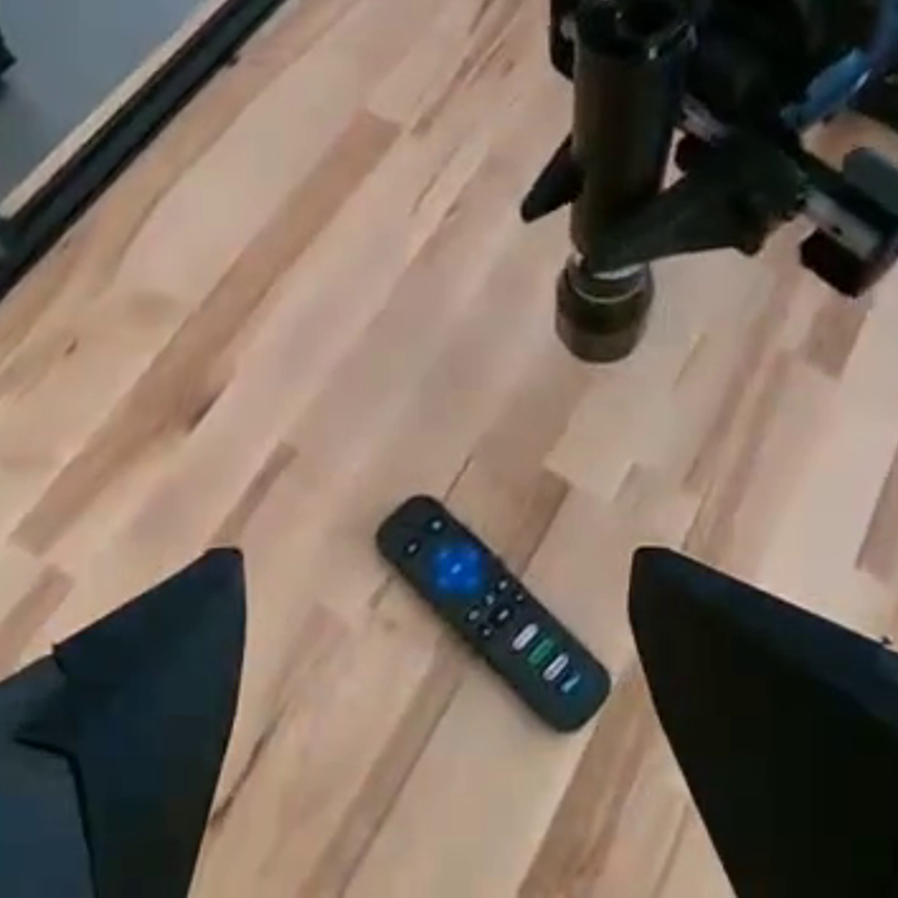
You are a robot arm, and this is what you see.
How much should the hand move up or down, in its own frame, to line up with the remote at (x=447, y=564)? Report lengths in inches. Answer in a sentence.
Shift 5.9 inches down.
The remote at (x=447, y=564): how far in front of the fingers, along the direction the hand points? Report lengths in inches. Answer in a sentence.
That'd be 11.5 inches.
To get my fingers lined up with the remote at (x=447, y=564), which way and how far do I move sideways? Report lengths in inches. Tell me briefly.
For the remote at (x=447, y=564): 1.1 inches right.
